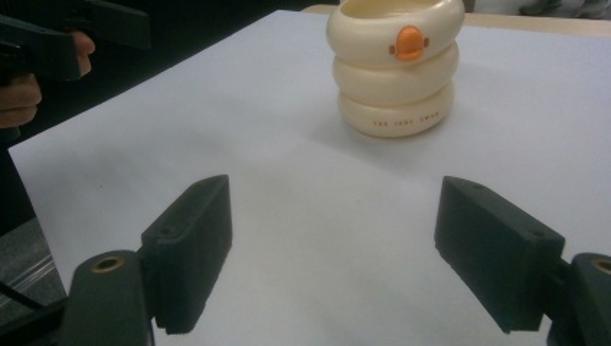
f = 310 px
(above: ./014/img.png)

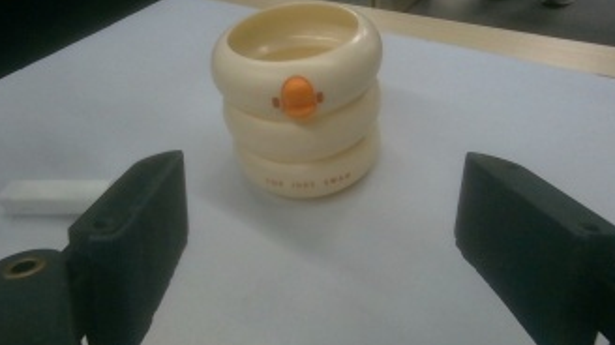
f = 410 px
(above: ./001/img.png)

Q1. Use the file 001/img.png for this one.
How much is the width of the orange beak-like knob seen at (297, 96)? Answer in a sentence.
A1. The span of the orange beak-like knob seen at (297, 96) from edge to edge is 0.021 m.

